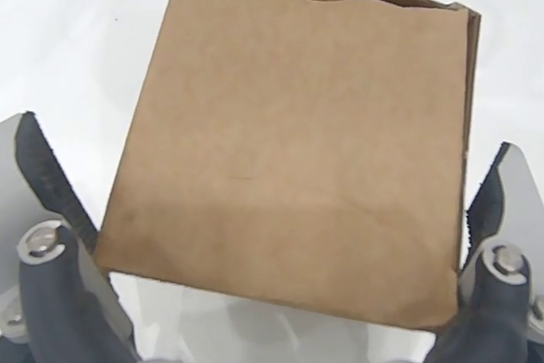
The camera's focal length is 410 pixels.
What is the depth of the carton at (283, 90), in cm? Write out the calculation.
Real size ≈ 8.3 cm
Edges: (149, 64), (467, 127)
Size in pixels = √((467 - 149)² + (127 - 64)²) = 324 px
Depth = focal length × real size / size in pixels = 410 × 8.3 / 324 = 10.5 cm
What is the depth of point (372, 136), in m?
0.099
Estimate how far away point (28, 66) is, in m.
0.211
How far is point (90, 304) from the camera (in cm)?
7.3
